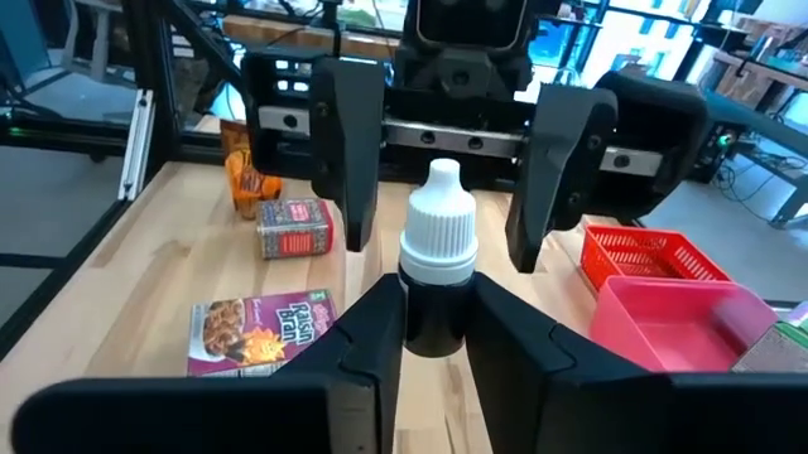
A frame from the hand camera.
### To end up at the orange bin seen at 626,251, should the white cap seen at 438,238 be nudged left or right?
right

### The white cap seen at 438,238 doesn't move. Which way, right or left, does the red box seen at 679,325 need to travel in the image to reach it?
left

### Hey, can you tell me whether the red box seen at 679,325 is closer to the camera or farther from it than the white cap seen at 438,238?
farther

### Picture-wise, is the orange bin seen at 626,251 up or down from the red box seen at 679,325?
up

